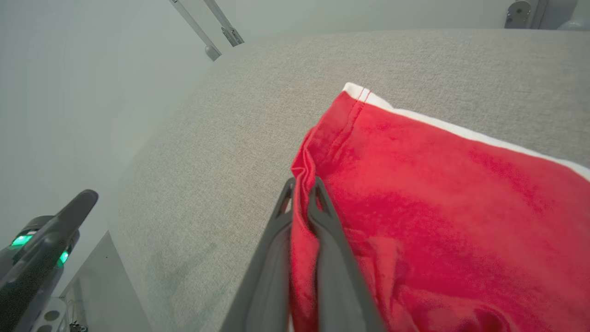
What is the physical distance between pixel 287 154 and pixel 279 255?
0.194 metres

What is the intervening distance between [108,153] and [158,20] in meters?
0.524

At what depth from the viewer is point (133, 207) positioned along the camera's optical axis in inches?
15.15

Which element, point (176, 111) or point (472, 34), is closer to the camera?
point (472, 34)

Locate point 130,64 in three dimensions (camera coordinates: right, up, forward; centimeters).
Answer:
(-58.2, 35.8, 78.5)

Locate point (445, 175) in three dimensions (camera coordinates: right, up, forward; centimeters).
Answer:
(9.7, -0.7, 14.5)

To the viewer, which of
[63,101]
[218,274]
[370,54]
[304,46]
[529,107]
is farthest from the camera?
[63,101]

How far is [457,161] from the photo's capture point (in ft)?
0.489

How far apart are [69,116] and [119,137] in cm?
15.2

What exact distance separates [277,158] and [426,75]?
18.1cm

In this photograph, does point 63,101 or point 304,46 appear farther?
point 63,101

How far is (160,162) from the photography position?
40.2 cm

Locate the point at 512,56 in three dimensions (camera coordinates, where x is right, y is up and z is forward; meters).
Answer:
(0.206, 0.103, 0.205)

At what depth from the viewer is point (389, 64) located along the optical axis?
265mm

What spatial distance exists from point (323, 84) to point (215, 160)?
0.589 feet

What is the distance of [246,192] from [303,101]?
13.6 cm

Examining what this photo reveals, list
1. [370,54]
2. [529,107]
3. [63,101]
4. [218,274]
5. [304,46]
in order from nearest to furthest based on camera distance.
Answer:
[529,107] < [218,274] < [370,54] < [304,46] < [63,101]

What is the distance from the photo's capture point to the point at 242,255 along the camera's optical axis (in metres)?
0.225

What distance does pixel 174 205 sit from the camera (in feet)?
1.050

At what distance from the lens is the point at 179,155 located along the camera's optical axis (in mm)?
377

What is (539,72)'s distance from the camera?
0.604ft

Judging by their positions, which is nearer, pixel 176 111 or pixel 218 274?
pixel 218 274

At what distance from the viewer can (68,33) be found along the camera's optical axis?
2.092 ft
